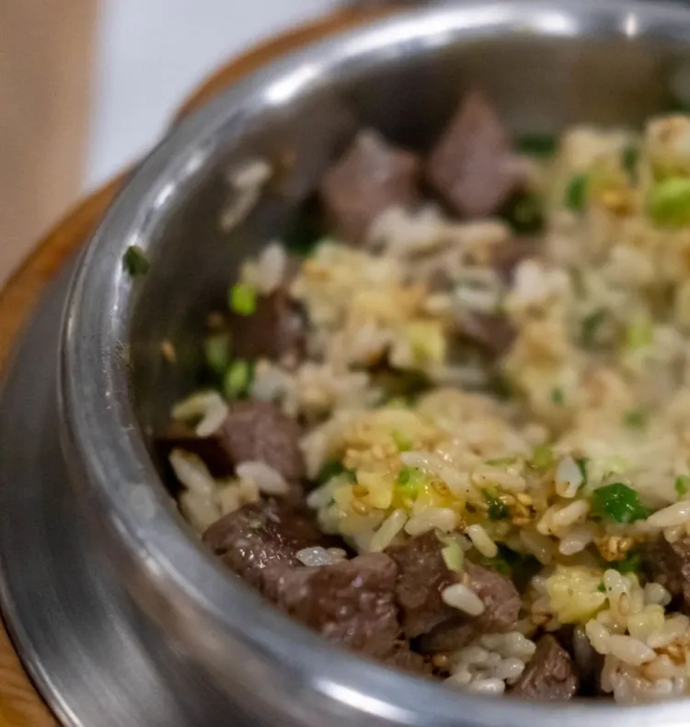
### Report the depth value at the browned beef chunk at <343, 601>. Round it.
22 cm

